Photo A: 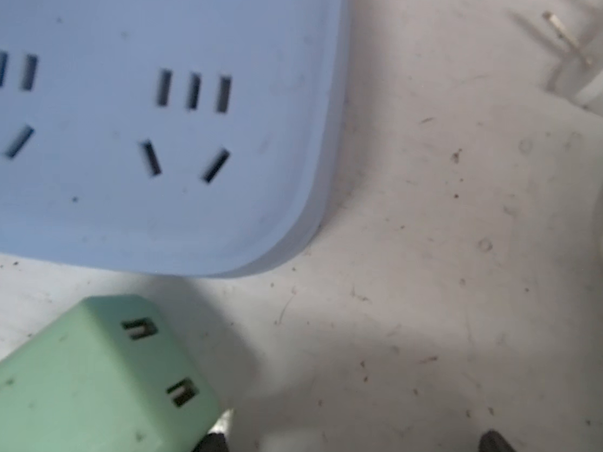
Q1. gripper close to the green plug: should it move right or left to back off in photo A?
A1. right

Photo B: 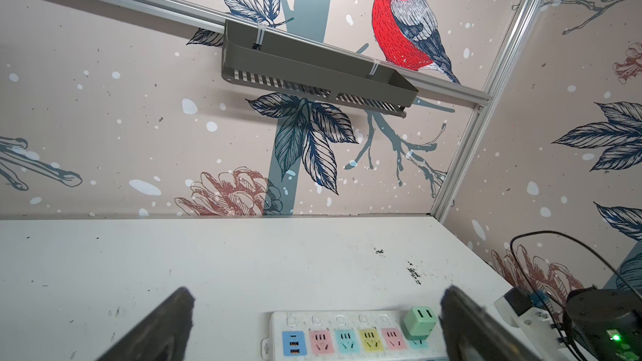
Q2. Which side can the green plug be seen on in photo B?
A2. right

